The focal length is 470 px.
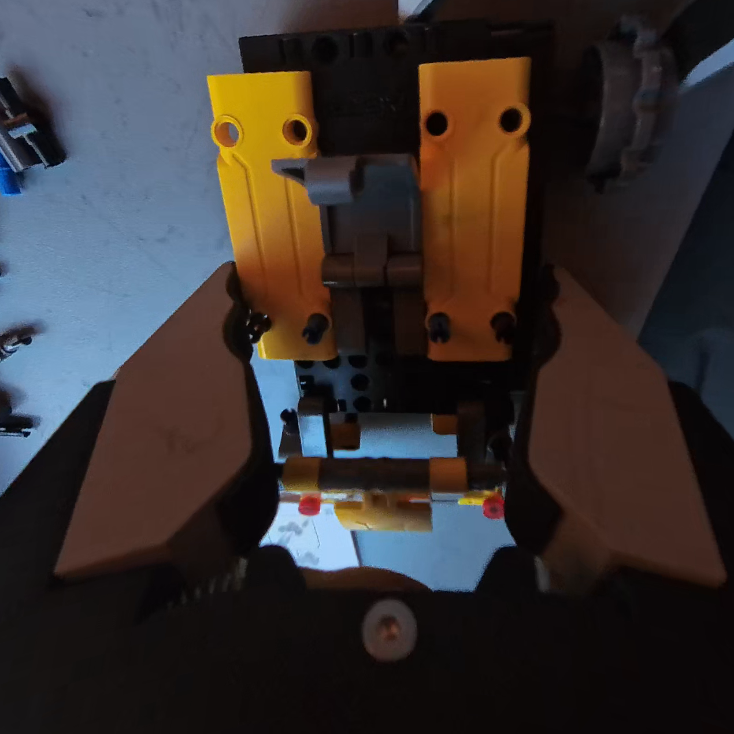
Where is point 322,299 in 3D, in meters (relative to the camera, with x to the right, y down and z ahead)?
(-0.011, -0.018, 0.120)

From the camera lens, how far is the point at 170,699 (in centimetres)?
5.1

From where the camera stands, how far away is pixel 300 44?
9.8 centimetres

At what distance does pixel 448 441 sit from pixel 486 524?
0.068m

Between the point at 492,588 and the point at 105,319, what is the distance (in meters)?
0.155

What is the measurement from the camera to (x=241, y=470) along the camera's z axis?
0.246 ft

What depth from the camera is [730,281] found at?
8.53 inches

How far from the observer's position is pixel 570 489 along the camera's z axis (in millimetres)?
70

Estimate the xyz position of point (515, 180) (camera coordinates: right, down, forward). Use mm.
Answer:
(34, -43, 99)

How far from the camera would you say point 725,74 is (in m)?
0.113

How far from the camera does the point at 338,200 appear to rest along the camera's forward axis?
92 mm

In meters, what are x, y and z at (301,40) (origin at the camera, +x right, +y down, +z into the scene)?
(-0.015, -0.074, 0.097)

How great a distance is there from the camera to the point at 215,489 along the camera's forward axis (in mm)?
72

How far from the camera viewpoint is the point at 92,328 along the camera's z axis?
16.8 cm

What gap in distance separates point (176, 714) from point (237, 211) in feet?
0.310
